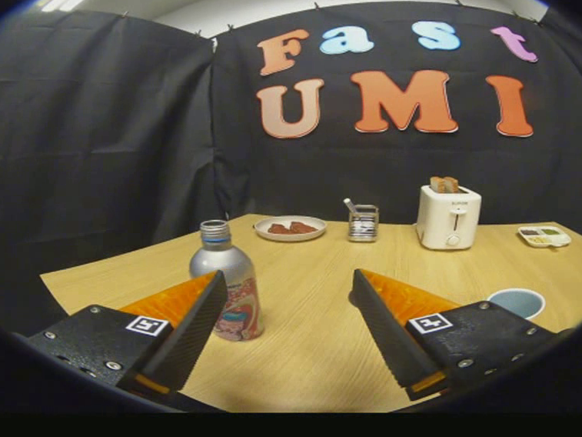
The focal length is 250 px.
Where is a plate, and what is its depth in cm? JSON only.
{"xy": [297, 218], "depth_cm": 86.7}
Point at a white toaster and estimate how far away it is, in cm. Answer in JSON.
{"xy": [447, 221], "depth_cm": 48.5}
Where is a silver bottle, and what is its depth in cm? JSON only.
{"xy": [218, 255], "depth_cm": 24.0}
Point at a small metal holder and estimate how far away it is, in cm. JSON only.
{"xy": [362, 221], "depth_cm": 63.7}
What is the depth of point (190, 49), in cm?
122.3
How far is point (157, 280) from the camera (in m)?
0.415
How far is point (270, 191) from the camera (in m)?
1.274
